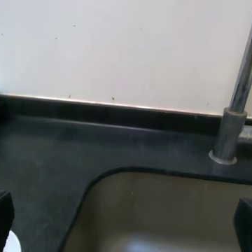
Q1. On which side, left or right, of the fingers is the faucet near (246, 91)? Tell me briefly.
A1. right

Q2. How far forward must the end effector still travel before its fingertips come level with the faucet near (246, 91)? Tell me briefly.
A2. 0.275 m forward.

